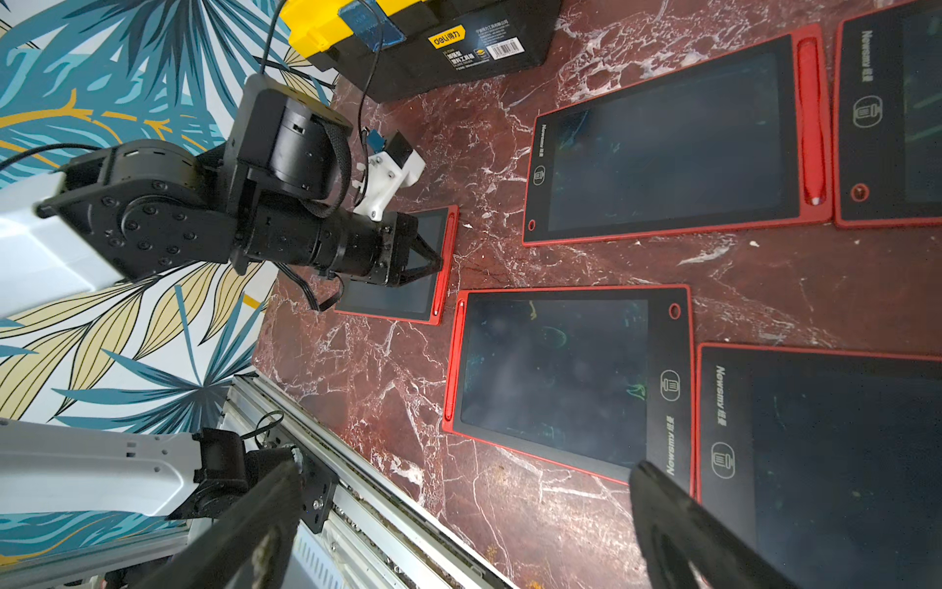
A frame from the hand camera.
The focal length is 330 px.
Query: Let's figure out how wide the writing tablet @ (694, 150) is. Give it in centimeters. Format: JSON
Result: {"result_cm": 14.1}
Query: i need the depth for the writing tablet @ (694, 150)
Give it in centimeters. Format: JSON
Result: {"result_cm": 27.0}
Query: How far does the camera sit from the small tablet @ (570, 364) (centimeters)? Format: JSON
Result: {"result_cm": 29.1}
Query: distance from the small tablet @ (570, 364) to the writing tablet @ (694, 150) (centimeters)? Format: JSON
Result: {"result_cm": 19.4}
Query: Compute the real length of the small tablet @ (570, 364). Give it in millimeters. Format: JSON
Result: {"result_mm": 223}
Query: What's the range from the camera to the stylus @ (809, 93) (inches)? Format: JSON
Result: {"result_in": 9.2}
